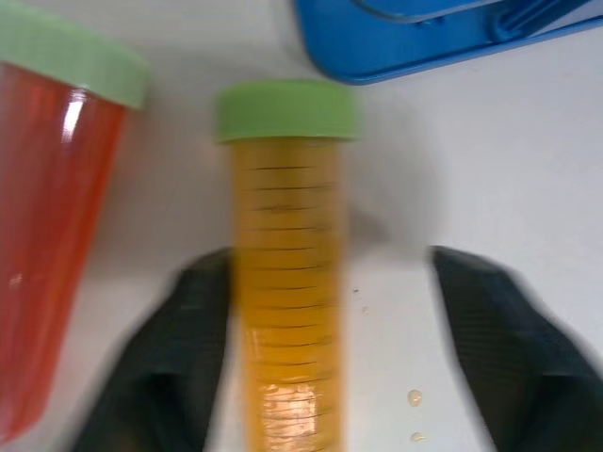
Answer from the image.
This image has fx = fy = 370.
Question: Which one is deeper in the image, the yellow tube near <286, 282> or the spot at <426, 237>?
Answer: That would be the spot at <426, 237>.

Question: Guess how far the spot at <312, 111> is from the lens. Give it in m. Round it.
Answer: Roughly 0.08 m.

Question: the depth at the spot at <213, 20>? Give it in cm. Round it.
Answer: Its depth is about 10 cm.

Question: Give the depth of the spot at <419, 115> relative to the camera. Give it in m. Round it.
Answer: Somewhere near 0.11 m.

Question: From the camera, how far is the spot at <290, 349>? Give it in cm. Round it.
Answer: Its depth is about 9 cm.

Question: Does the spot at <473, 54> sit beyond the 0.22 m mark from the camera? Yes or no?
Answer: No.

